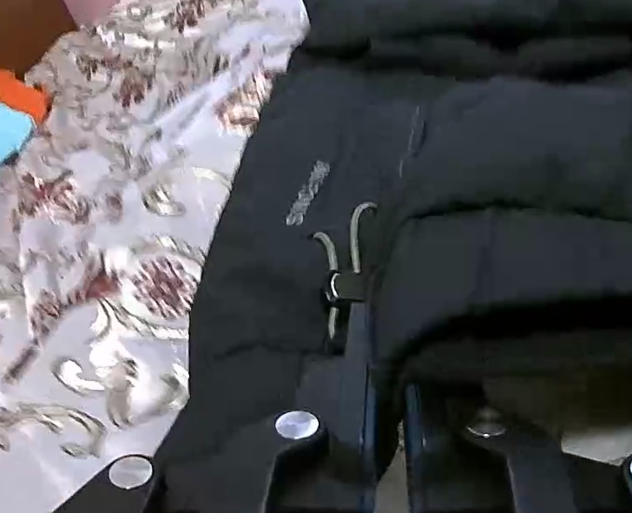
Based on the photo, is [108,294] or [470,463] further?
[108,294]

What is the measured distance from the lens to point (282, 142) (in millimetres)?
335

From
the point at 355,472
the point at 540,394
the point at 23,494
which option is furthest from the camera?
the point at 23,494

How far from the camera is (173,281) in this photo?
306mm

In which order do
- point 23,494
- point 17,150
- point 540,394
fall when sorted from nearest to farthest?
1. point 540,394
2. point 23,494
3. point 17,150

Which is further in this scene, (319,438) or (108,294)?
(108,294)

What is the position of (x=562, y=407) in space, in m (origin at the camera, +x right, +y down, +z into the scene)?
(0.092, 0.061, 0.184)

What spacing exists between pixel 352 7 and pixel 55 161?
0.52 meters

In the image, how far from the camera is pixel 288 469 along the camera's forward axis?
0.08m

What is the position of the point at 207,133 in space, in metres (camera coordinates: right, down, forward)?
(-0.082, -0.089, 0.386)

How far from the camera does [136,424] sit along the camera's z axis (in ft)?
0.81

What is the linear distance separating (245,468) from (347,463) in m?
0.01

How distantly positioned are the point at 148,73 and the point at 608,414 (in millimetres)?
949

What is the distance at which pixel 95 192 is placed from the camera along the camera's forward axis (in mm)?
600

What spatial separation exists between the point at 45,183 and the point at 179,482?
26.89 inches

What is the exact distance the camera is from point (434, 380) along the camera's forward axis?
9.3 centimetres

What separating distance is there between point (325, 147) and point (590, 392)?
20.4cm

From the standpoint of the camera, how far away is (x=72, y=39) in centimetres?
125.6

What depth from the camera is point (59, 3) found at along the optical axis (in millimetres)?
1371

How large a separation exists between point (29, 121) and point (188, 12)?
477 mm

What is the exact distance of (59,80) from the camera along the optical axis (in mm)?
1119

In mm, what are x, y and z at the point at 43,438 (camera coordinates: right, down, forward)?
(-143, 98, 244)

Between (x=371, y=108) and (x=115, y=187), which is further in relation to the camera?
(x=115, y=187)
